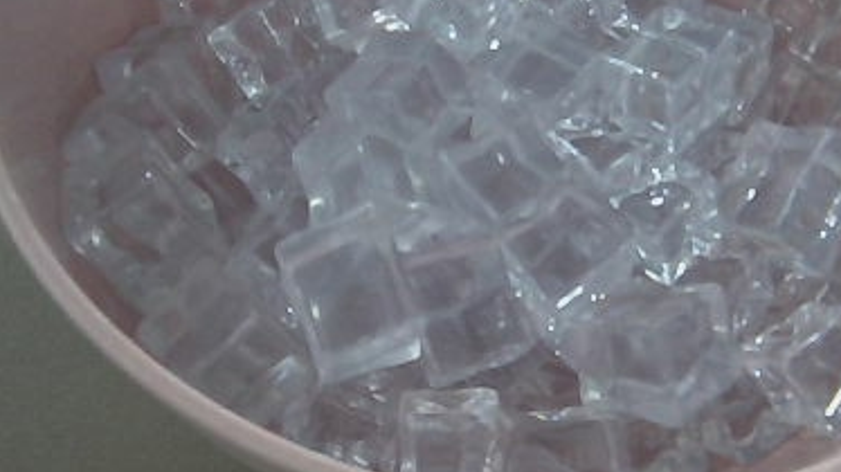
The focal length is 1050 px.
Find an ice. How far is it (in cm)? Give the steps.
Position in the image: (453, 430)
Endpoints: (399, 441), (504, 441)
Apparent span = 504 - 399 = 105 px
Physical span ≈ 1.9 cm
Distance = focal length * physical span / apparent span = 1050 * 1.9 / 105 = 19.0 cm
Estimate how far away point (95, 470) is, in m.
0.240
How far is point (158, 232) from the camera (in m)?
0.203
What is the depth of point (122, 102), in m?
0.218
